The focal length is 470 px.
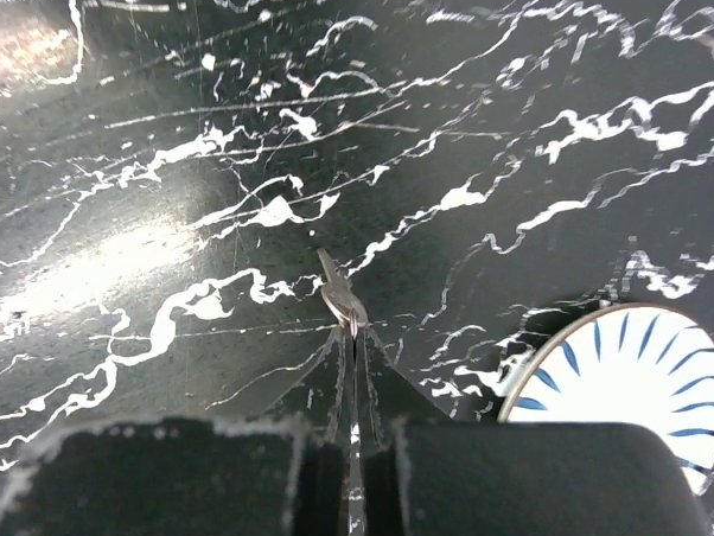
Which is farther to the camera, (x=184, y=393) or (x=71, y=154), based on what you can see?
(x=184, y=393)

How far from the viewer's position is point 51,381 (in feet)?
0.774

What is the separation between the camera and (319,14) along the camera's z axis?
238 mm

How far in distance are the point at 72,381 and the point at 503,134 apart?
276mm

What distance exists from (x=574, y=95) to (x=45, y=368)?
13.28 inches

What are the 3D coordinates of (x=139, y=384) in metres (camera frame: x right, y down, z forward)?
(-0.117, 0.063, 0.248)

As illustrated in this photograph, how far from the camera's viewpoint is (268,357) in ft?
0.867

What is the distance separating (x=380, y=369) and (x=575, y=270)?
0.250 metres

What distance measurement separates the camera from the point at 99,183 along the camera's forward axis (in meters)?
0.225

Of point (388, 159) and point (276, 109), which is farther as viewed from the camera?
point (388, 159)

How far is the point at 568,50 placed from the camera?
11.02 inches

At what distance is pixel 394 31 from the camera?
250 millimetres

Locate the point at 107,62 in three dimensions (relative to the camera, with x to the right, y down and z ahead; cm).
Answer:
(-11.7, -9.6, 21.7)

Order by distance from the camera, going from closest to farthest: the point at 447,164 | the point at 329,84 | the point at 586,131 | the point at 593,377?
the point at 329,84, the point at 447,164, the point at 586,131, the point at 593,377

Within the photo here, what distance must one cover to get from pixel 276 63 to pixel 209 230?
92 millimetres

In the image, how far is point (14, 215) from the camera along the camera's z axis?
0.717 feet

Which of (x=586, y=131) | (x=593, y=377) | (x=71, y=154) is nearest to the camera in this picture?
(x=71, y=154)

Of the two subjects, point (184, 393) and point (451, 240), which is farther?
point (451, 240)

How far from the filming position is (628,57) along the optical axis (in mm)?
292

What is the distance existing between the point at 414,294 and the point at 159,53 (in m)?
0.185

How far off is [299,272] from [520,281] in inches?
5.67

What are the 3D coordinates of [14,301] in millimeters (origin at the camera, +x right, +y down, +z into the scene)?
(-167, 16, 225)

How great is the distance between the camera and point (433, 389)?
0.977 ft
